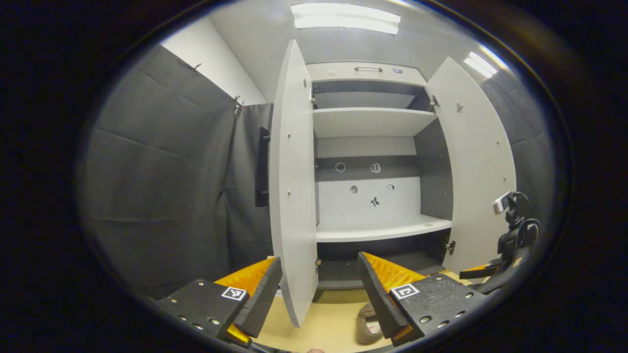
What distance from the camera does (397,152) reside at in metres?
0.712

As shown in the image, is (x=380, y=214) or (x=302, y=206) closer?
(x=302, y=206)

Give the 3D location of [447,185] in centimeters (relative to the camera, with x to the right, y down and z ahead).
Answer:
(48.2, 2.7, 41.5)

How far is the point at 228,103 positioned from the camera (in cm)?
107.6

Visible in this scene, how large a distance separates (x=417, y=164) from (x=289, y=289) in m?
0.814

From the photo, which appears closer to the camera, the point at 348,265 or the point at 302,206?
the point at 302,206

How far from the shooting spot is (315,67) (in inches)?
20.62

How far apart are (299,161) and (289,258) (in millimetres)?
190

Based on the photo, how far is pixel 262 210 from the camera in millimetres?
976

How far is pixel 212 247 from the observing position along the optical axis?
2.459 feet

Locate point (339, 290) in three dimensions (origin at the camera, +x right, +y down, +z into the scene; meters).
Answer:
(0.091, 0.465, 0.429)

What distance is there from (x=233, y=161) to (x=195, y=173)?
0.343 m

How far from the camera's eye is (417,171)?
2.232 ft

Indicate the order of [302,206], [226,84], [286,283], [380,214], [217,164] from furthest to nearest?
1. [226,84]
2. [217,164]
3. [380,214]
4. [302,206]
5. [286,283]

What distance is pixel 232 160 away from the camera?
1.051 metres

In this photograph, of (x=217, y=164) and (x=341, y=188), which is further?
(x=217, y=164)

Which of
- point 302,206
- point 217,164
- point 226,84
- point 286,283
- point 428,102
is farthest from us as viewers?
point 226,84

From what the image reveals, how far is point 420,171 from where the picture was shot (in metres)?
0.648

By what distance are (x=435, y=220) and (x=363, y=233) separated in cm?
31.0

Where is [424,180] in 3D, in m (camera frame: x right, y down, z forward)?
(0.517, 0.009, 0.609)

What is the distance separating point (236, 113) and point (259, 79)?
1694 mm

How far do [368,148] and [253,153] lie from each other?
0.787 m

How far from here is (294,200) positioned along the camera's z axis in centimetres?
24.9
